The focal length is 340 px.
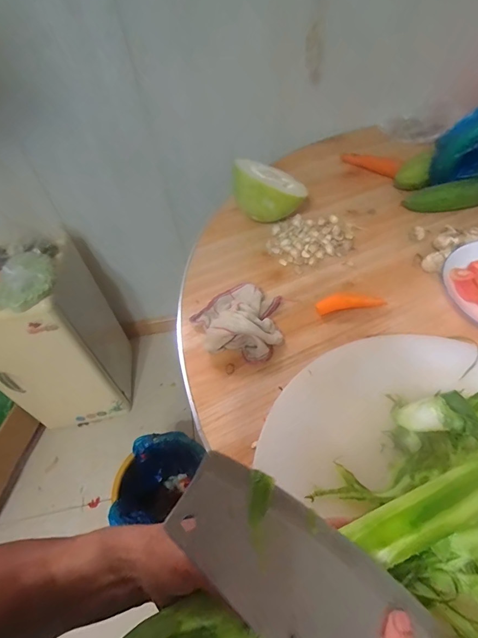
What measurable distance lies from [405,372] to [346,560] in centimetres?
27.8

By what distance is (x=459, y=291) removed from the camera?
546 millimetres

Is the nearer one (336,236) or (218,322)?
(218,322)

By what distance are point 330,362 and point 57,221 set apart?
2.654 feet

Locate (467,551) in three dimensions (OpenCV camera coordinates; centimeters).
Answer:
(20.7, 21.0, 30.1)

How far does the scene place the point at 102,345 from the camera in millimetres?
1494

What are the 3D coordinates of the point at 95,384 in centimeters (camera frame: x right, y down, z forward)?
(-47.1, 21.6, 112.1)

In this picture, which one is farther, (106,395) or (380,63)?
(106,395)

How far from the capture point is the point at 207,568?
0.724ft

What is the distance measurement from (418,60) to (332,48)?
0.794ft

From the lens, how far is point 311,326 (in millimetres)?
550

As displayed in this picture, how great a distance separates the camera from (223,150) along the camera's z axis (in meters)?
1.071

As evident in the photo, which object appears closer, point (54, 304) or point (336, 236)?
point (336, 236)

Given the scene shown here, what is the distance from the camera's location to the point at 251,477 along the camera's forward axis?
23.7 centimetres

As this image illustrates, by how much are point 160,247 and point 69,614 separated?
3.622 feet

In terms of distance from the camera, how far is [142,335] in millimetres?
1505

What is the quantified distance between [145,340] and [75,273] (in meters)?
0.450

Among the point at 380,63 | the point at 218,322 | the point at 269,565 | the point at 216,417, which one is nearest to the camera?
the point at 269,565

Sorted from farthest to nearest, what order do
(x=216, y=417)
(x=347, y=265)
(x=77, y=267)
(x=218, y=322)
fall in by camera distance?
(x=77, y=267) → (x=347, y=265) → (x=218, y=322) → (x=216, y=417)

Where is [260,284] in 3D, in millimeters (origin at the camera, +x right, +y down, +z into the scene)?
(39, -64, 619)

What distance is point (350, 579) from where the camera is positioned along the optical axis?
22.3cm

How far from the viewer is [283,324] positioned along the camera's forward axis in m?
0.548

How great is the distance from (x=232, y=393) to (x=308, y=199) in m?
0.549
